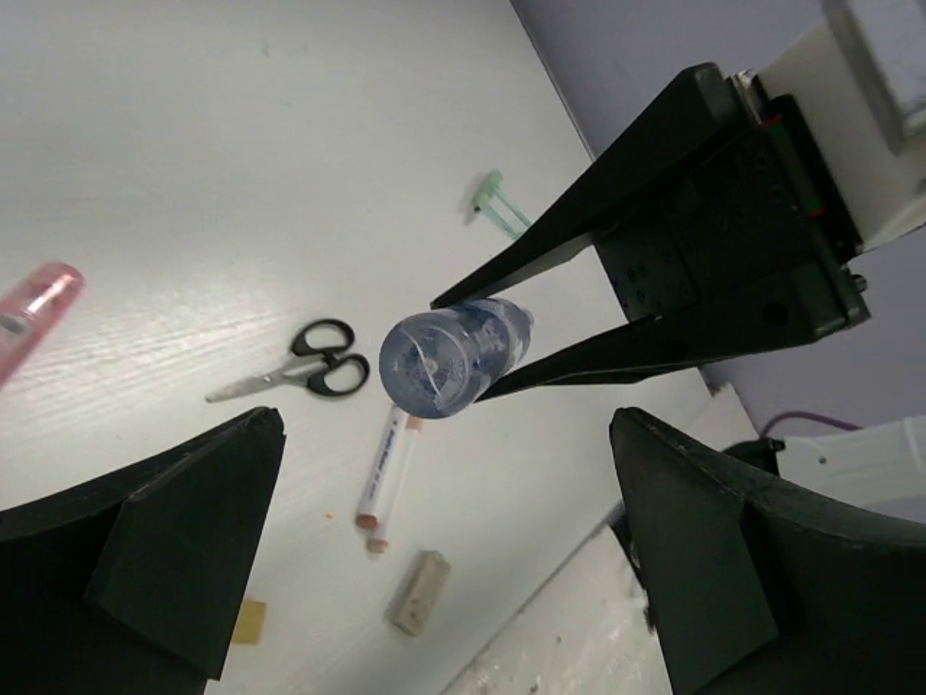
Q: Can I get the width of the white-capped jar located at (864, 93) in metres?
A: I can't answer that: there isn't a white-capped jar in the photo.
